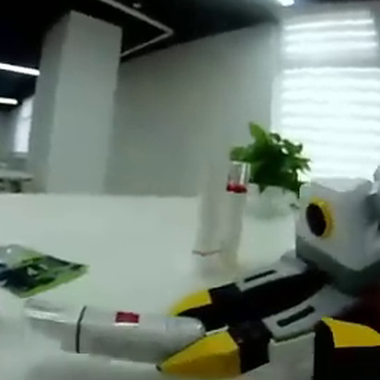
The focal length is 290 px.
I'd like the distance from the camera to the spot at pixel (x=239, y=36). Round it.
Around 285 cm.
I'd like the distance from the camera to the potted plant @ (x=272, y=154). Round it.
Around 114 cm.
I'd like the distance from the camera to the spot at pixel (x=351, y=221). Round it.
Around 16 cm.
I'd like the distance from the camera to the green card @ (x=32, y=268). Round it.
Around 32 cm.
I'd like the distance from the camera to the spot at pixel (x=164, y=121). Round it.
Around 348 cm.
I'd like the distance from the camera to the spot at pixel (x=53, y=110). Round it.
Around 257 cm.
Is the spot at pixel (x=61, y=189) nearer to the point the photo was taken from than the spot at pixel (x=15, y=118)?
Yes
